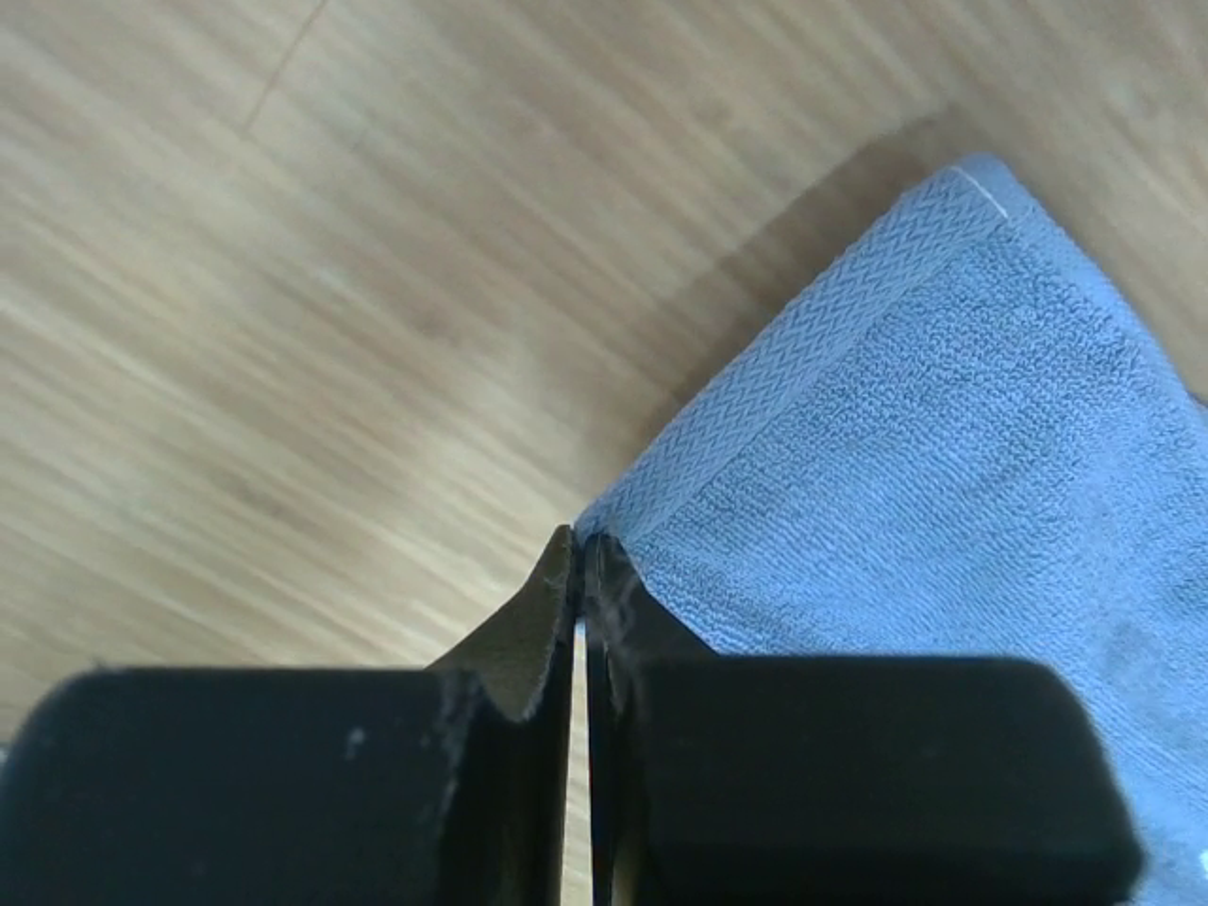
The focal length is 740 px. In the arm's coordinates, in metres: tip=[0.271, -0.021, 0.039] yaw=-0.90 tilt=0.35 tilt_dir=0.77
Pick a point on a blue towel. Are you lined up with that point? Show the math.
Blue towel: pixel (950, 461)
Going straight down, the gripper lands at: (594, 468)
Gap right in the image ≈ 0.079 m
Gap up in the image ≈ 0.009 m
Image right, in the arm's axes = (cos(yaw), sin(yaw)) = (cos(-0.90), sin(-0.90)) = (0.622, -0.783)
Image up, in the arm's axes = (-sin(yaw), cos(yaw)) = (0.783, 0.622)
Move = gap right * image right + gap up * image up = 0.079 * (0.622, -0.783) + 0.009 * (0.783, 0.622) = (0.056, -0.056) m
Target = tip + move = (0.271, -0.021) + (0.056, -0.056) = (0.327, -0.077) m
Distance to move = sqrt(0.056^2 + (-0.056)^2) = 0.079 m
Lined up (within 0.02 m)? 0.079 >= 0.02, so no
